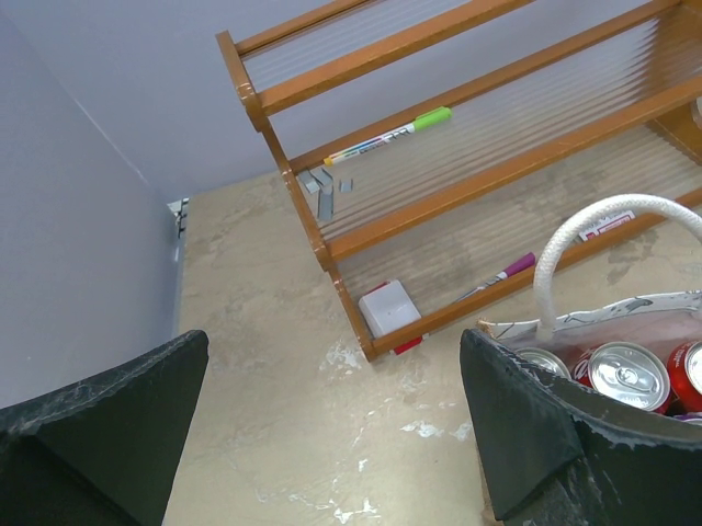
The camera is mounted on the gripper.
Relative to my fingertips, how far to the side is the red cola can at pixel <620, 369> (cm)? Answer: 20.7cm right.
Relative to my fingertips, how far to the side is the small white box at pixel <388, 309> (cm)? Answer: 4.7cm right.
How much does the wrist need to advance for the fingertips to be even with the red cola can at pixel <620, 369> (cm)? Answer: ~7.4cm.
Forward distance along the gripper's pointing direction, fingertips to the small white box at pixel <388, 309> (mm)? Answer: ~217mm.
